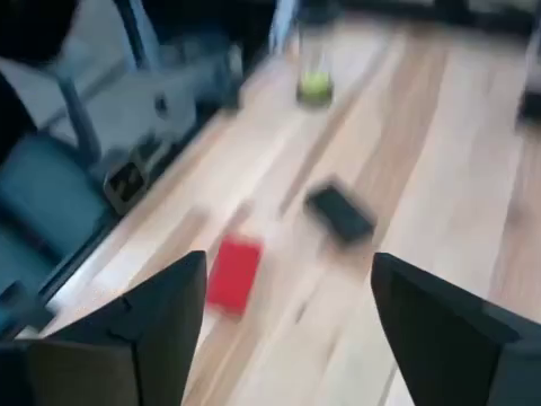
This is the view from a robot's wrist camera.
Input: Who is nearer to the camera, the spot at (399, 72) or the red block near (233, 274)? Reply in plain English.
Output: The red block near (233, 274) is the nearer one.
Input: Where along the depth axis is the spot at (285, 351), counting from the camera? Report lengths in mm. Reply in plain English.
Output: Its depth is about 274 millimeters.
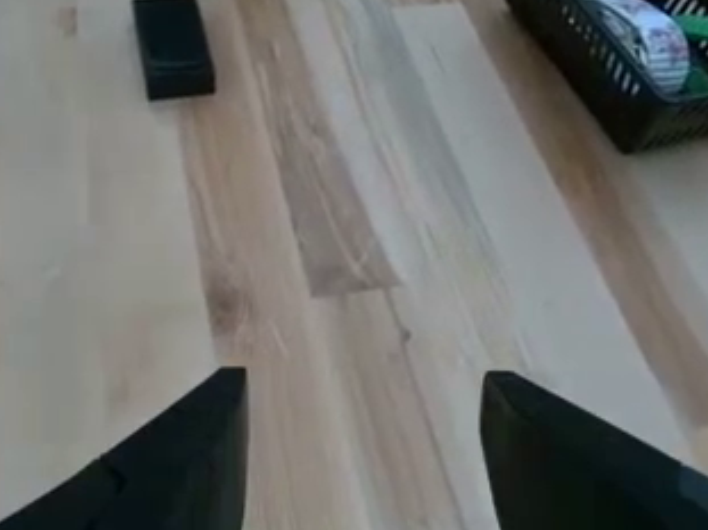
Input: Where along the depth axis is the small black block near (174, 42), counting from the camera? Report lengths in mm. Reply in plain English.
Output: Its depth is about 369 millimeters.
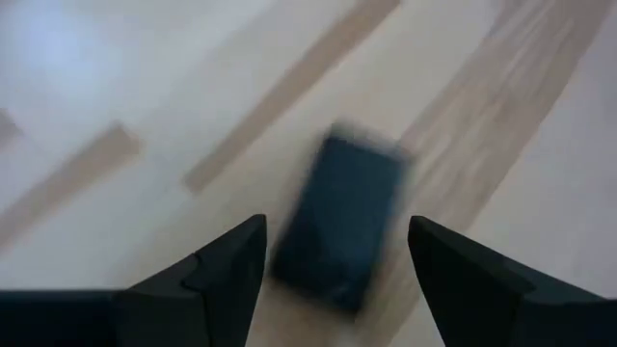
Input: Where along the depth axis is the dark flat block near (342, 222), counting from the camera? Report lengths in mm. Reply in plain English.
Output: Its depth is about 109 millimeters.
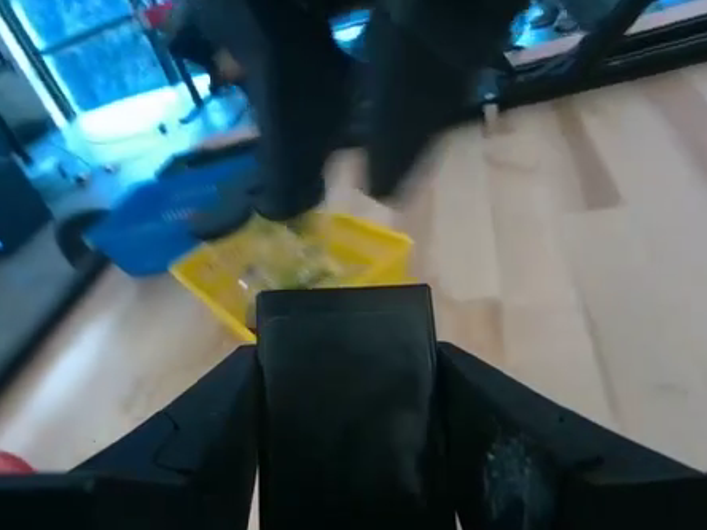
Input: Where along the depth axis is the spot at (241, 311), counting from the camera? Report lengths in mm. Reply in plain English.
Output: Its depth is about 388 millimeters.
